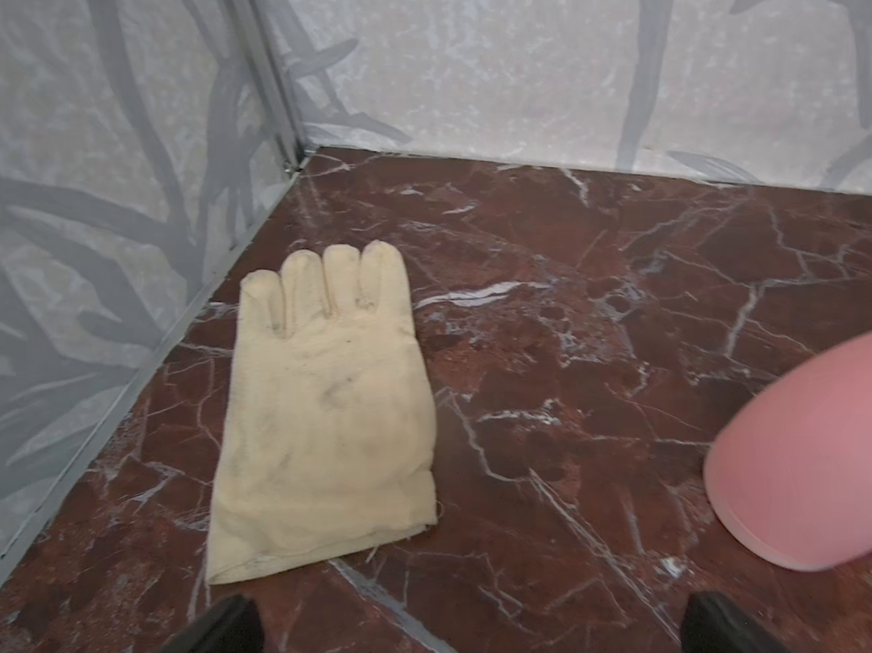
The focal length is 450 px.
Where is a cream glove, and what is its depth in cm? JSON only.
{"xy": [323, 471], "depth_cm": 27.8}
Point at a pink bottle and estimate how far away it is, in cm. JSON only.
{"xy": [845, 452], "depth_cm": 18.5}
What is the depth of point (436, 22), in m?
0.429
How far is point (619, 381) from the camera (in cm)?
31.6
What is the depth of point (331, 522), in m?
0.258
